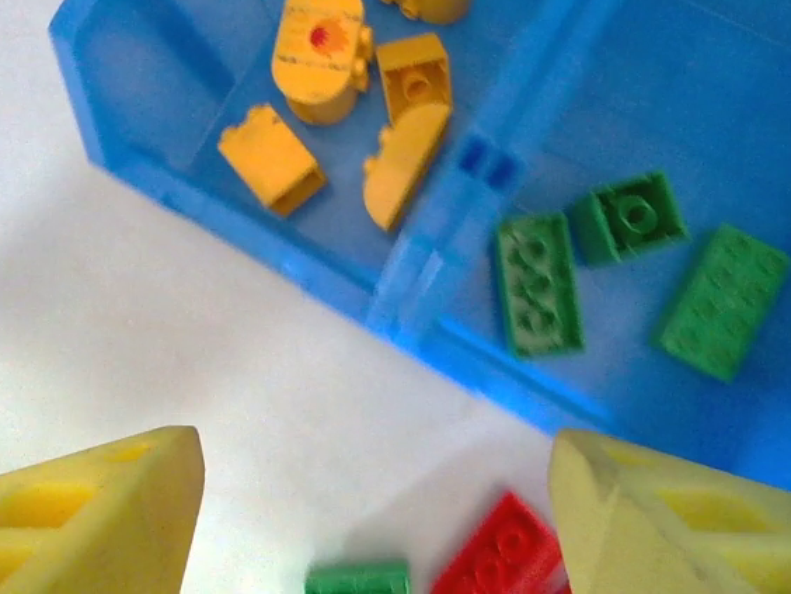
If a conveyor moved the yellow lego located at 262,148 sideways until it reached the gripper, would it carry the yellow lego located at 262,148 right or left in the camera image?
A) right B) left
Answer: A
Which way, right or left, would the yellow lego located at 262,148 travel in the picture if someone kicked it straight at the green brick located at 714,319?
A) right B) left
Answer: A
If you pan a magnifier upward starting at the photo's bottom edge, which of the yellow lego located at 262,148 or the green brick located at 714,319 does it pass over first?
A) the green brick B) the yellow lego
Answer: A
